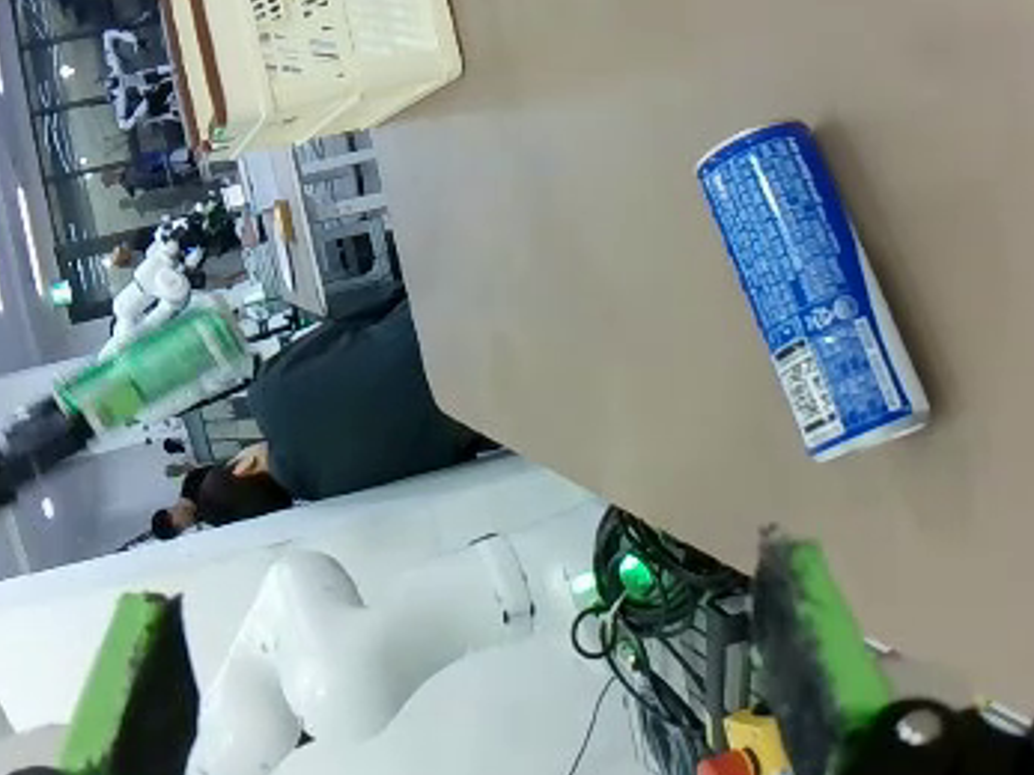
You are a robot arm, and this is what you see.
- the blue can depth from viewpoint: 16 inches
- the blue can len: 5 inches
